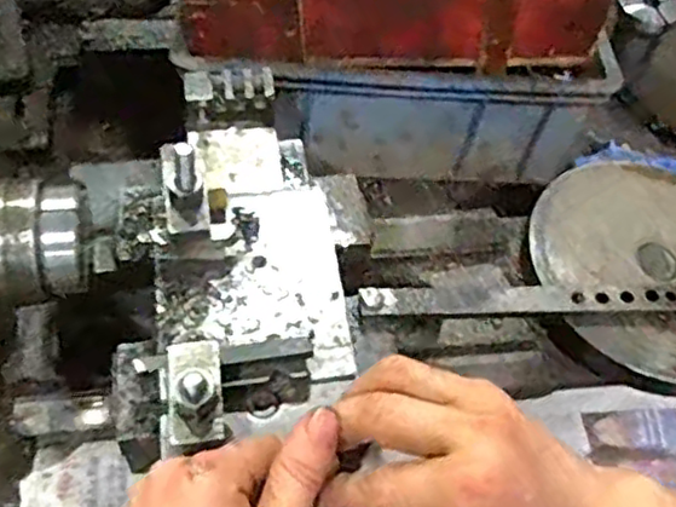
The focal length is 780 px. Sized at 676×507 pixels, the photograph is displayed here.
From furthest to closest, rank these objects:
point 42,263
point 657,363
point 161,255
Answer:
point 657,363 → point 161,255 → point 42,263

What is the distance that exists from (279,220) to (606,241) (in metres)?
0.257

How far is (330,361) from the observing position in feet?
1.505

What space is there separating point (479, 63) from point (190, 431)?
444 millimetres

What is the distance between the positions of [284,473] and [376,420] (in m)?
0.042

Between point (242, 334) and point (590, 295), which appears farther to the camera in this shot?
point (590, 295)

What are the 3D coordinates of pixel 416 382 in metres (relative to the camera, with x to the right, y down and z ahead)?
(0.032, 0.053, 0.324)

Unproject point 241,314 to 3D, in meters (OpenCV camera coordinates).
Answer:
(-0.059, 0.036, 0.471)

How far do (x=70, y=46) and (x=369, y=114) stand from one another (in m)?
0.271

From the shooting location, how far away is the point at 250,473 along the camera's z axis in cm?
31.0

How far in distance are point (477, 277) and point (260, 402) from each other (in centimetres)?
24.3

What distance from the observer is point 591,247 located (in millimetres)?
596

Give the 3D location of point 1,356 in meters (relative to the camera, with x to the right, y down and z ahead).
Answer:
(-0.232, 0.070, 0.535)

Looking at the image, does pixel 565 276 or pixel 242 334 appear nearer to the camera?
pixel 242 334

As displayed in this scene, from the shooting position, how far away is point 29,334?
550mm

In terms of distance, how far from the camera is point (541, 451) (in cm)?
30.9

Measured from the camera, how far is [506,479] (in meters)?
0.292

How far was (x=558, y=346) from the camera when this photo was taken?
577mm

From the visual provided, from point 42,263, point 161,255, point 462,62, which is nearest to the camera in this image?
point 42,263

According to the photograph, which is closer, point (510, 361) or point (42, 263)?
point (42, 263)

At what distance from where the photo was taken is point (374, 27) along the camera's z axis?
673mm

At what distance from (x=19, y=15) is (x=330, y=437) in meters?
0.465

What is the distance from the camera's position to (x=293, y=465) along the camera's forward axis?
1.011ft
